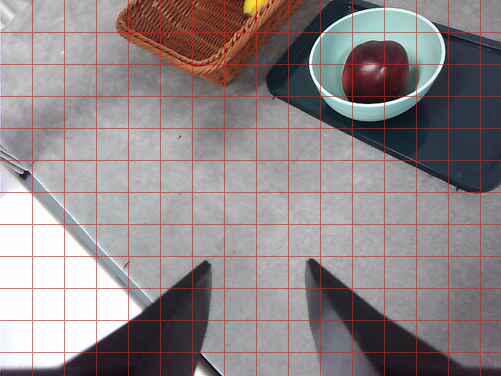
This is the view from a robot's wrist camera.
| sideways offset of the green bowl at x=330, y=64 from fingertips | Right by 8 centimeters |
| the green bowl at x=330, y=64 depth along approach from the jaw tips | 29 centimeters |
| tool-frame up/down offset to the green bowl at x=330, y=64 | Up by 6 centimeters |
